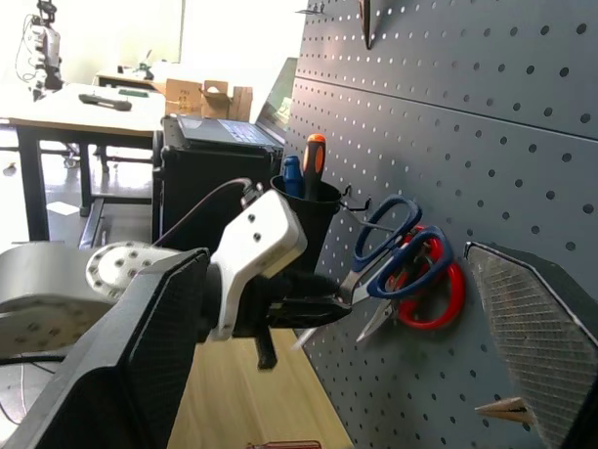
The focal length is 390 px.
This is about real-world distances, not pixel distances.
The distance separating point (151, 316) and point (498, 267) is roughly 7.8 centimetres.
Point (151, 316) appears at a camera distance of 7.1 centimetres.
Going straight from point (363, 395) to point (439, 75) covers 33.9 centimetres.
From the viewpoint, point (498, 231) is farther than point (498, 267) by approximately 18.0 centimetres.
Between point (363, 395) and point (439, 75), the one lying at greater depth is point (363, 395).
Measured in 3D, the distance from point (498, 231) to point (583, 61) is 11.4 centimetres.
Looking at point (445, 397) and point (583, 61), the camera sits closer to point (583, 61).
